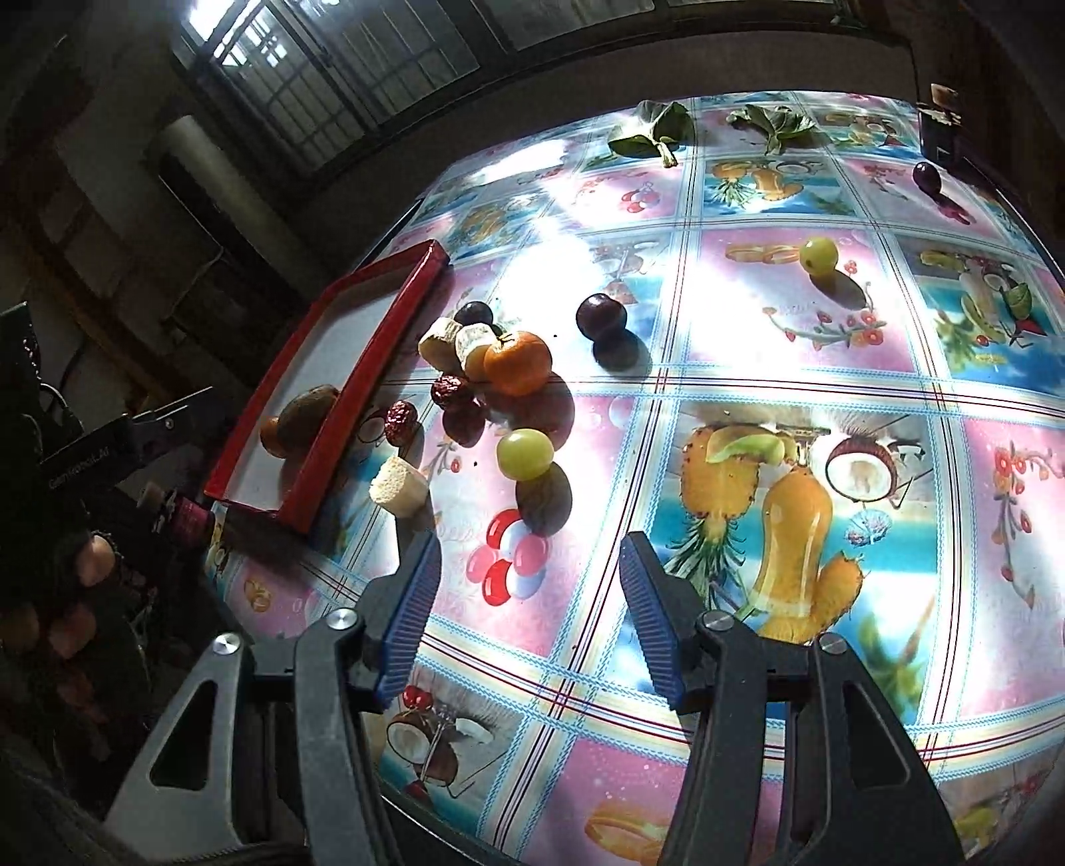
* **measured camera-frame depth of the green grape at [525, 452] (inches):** 7.0
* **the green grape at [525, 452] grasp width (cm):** 2.6
